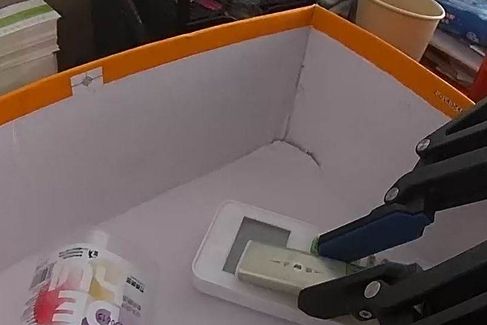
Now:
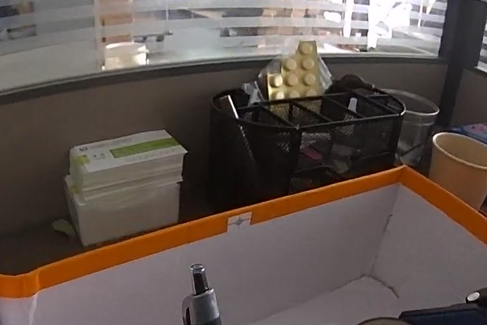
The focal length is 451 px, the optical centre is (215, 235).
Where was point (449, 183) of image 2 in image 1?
[376, 29]
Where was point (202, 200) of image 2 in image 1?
hidden
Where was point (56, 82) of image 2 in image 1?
out of view
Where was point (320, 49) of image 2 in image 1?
out of view
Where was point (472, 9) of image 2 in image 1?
out of view
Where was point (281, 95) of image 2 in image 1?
out of view
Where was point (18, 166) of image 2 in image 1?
out of view
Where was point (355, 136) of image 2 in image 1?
out of view
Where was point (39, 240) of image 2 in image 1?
out of view
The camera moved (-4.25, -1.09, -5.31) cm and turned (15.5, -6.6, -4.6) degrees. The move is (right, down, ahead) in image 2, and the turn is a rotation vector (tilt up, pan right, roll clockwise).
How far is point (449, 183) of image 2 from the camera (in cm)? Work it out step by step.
Same point in image 1: (376, 29)
Lens distortion: too large to triangulate
Depth ≈ 37.7 cm
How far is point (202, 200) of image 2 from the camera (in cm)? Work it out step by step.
Same point in image 1: hidden, so can't triangulate
Depth ≈ 44.6 cm
